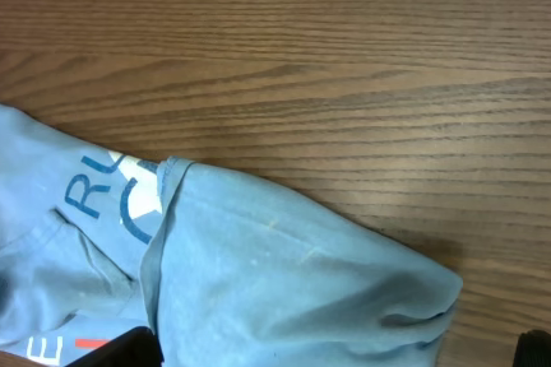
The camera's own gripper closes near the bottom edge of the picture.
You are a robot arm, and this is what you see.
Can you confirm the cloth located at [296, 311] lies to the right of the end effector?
No
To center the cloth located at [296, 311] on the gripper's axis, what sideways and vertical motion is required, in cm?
Left 2.7 centimetres, then down 10.6 centimetres
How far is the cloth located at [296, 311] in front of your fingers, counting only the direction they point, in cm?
About 14.2 centimetres
